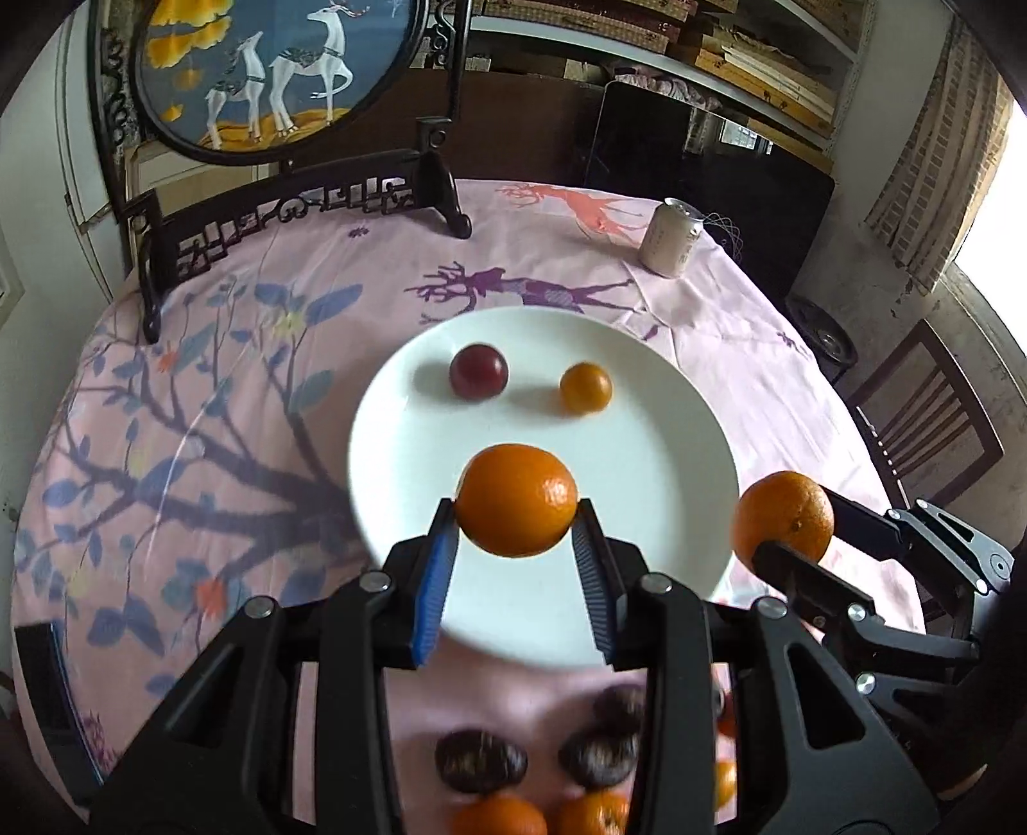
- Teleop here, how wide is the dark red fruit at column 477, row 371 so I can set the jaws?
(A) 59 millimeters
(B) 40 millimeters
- B
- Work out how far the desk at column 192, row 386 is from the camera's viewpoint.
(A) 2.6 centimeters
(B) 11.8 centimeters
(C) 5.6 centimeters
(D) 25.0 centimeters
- D
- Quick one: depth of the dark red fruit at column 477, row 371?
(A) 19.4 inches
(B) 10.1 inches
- B
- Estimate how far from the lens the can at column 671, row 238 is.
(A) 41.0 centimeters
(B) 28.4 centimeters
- A
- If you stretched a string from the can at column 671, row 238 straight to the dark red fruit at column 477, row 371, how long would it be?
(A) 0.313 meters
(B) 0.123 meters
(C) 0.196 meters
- A
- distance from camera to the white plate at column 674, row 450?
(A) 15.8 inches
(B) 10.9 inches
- B
